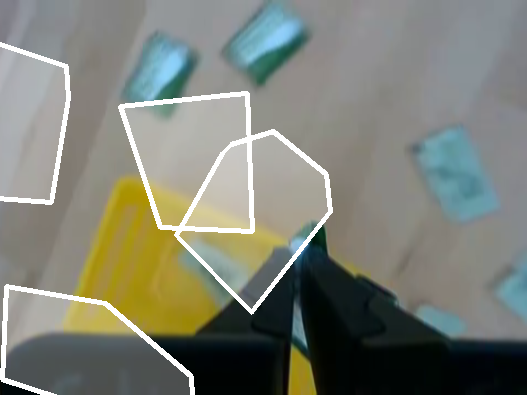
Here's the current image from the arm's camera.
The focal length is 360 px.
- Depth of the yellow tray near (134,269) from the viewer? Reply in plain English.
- Looks like 244 mm.
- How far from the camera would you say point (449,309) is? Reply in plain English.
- Depth: 246 mm.
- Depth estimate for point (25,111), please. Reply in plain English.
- Close to 258 mm.
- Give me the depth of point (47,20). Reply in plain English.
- The depth is 257 mm.
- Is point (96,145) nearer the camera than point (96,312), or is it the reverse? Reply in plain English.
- Point (96,312) is closer.
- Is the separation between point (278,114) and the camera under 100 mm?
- No.
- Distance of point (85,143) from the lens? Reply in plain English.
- Maybe 256 mm.
